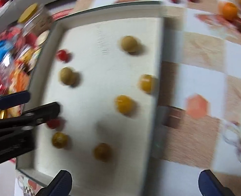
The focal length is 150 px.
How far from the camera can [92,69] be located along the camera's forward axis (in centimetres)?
22.7

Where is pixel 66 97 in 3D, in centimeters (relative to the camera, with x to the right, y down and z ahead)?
(-8.4, -0.3, 22.8)

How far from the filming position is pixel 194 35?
7.82 inches

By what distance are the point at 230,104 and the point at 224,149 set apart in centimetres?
5.7

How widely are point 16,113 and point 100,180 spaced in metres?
0.460

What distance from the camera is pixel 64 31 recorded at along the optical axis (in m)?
0.289

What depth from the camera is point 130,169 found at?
167 mm

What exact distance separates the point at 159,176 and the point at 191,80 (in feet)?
0.418

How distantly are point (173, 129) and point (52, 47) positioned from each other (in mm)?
265

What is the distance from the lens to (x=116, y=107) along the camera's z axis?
196 millimetres

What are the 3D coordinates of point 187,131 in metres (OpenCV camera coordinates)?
(0.079, 0.037, 0.163)

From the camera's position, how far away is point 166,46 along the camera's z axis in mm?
207

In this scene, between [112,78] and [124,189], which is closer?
[124,189]

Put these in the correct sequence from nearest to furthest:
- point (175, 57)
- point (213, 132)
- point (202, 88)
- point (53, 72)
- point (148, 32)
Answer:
1. point (213, 132)
2. point (202, 88)
3. point (175, 57)
4. point (148, 32)
5. point (53, 72)

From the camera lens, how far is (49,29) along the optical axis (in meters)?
0.565

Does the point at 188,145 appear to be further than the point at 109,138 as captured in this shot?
No

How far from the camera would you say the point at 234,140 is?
5.48 inches

